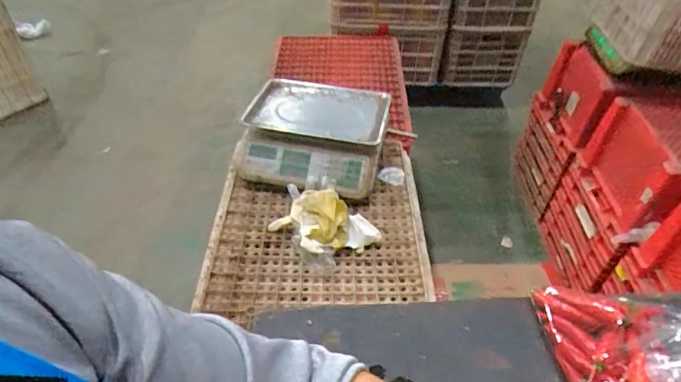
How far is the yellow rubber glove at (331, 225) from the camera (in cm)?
95.5
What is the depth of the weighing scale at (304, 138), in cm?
113.4
